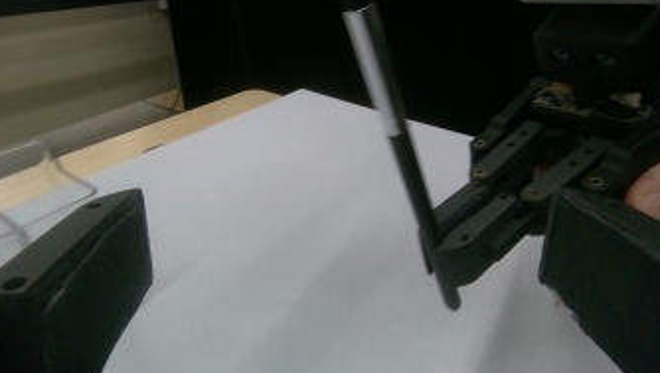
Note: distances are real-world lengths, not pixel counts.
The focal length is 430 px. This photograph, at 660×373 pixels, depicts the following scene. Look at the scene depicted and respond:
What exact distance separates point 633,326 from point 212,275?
0.904ft

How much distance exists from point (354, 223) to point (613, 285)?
0.988 ft

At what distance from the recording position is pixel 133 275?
0.08 meters

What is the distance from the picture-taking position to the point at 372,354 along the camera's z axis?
264mm

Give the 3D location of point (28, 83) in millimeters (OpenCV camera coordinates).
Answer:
(-976, -333, 1309)

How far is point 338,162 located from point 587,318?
38.9 centimetres

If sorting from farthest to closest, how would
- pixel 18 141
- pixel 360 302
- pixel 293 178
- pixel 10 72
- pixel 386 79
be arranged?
pixel 18 141
pixel 10 72
pixel 293 178
pixel 360 302
pixel 386 79

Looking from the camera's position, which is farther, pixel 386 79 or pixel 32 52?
pixel 32 52

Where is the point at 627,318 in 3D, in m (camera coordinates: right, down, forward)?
(0.049, 0.022, 0.074)

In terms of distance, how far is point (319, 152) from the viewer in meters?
0.48

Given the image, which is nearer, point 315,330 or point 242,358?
point 242,358

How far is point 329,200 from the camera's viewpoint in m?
0.41

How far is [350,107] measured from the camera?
0.61 meters

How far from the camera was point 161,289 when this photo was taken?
0.961 feet

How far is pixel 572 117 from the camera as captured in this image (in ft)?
0.67

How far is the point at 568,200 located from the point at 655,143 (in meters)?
0.13

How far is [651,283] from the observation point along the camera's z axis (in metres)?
0.07
